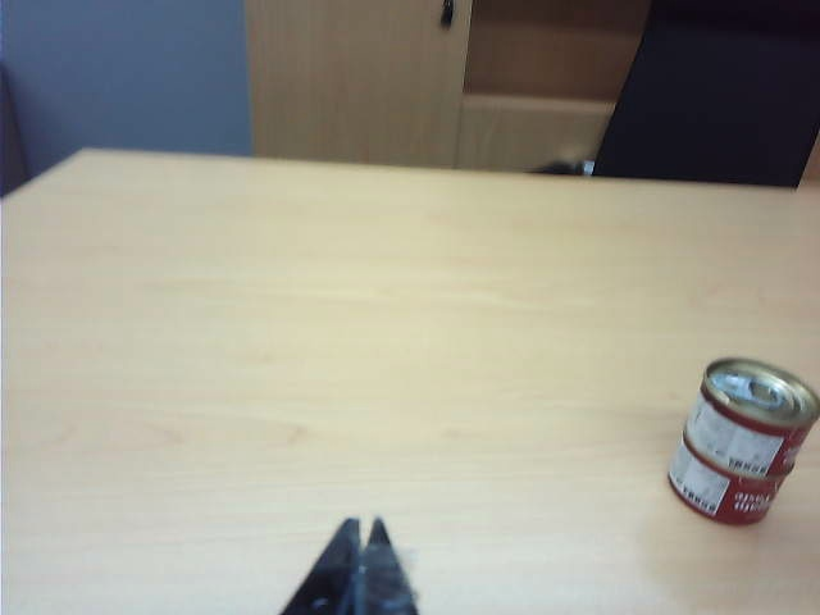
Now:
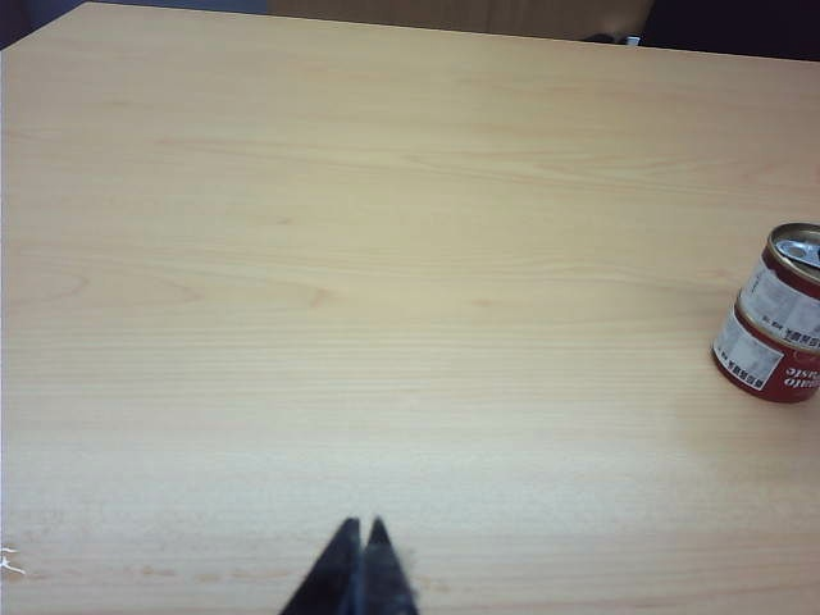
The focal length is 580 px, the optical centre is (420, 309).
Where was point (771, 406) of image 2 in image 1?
[726, 530]
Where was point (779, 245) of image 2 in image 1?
[714, 379]
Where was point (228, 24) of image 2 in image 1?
[218, 170]
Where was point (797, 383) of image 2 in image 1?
[746, 507]
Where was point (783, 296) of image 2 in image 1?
[722, 428]
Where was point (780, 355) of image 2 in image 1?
[727, 481]
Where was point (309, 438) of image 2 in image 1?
[285, 584]
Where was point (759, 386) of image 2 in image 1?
[712, 510]
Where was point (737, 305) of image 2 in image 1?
[685, 434]
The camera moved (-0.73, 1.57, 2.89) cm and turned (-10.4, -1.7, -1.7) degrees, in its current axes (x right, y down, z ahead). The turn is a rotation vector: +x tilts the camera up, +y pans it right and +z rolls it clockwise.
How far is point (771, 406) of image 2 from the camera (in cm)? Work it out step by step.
Match in image 1: (726, 530)
Lens distortion: small
Corrected for the turn = (726, 530) rotated by (10.4, 1.7, 1.7) degrees = (727, 427)
Shift in x = 727 − 771 = -44 px
Pixels from centre = 727 − 420 = 307 px
Depth = (focal length × move right − pixels from centre × move ahead) ÷ shift = (580 × (-0.73) − 307 × 2.89) ÷ (-44) = (-423.4 − 887.23) ÷ (-44) = -1310.63 ÷ (-44) = 29.8 cm
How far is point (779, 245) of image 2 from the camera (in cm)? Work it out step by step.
Match in image 1: (714, 379)
Lens distortion: small
Corrected for the turn = (714, 379) rotated by (10.4, 1.7, 1.7) degrees = (733, 283)
Shift in x = 733 − 779 = -46 px
Pixels from centre = 733 − 420 = 313 px
Depth = (focal length × move right − pixels from centre × move ahead) ÷ shift = (580 × (-0.73) − 313 × 2.89) ÷ (-46) = (-423.4 − 904.57) ÷ (-46) = -1327.97 ÷ (-46) = 28.9 cm
